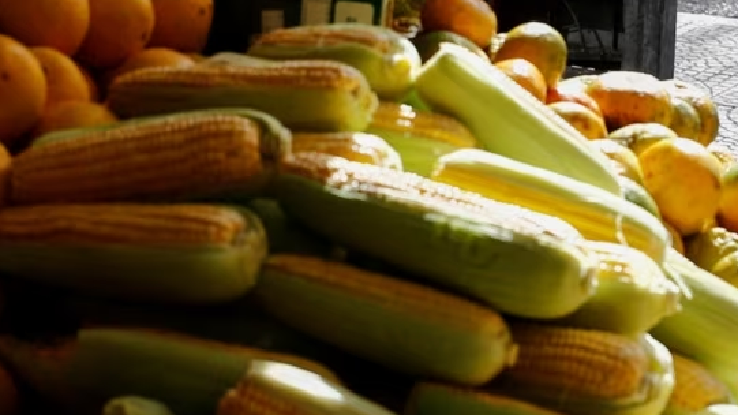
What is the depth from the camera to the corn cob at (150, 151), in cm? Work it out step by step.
Edge pixels: (10, 170), (290, 147)
True span across the line of sight ~ 30.6 cm
Span in pixels = sqrt((290 - 10)**2 + (170 - 147)**2) = 281 px
Focal length ~ 1810 px
Depth = focal length * true span / span in pixels = 1810 * 30.6 / 281 = 197.1 cm
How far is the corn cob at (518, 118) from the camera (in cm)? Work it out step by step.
Edge pixels: (433, 55), (618, 194)
True span across the line of sight ~ 30.1 cm
Span in pixels = sqrt((618 - 433)**2 + (194 - 55)**2) = 231 px
Depth = focal length * true span / span in pixels = 1810 * 30.1 / 231 = 235.8 cm
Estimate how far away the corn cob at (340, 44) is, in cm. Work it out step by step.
Edge pixels: (257, 36), (412, 87)
True span across the line of sight ~ 21.2 cm
Span in pixels = sqrt((412 - 257)**2 + (87 - 36)**2) = 163 px
Depth = focal length * true span / span in pixels = 1810 * 21.2 / 163 = 235.4 cm
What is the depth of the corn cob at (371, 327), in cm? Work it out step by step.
Edge pixels: (257, 284), (516, 358)
True span across the line of sight ~ 27.8 cm
Span in pixels = sqrt((516 - 257)**2 + (358 - 284)**2) = 269 px
Depth = focal length * true span / span in pixels = 1810 * 27.8 / 269 = 187.1 cm
